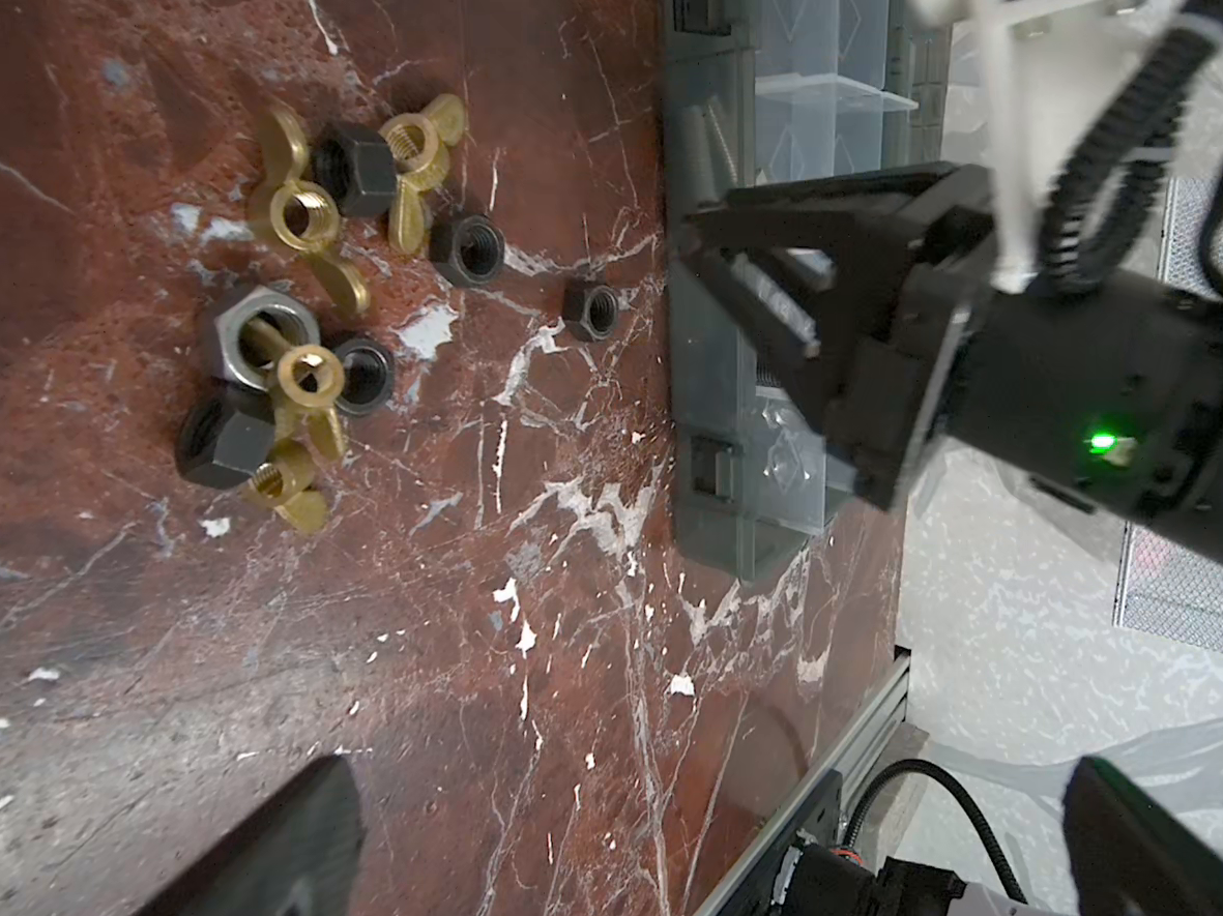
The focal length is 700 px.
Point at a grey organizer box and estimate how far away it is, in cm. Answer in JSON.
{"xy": [801, 86], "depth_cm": 33.2}
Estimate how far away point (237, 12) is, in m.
0.17
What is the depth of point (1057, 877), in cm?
72.5
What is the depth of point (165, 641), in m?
0.17
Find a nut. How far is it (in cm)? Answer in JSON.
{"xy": [228, 426], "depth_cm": 16.2}
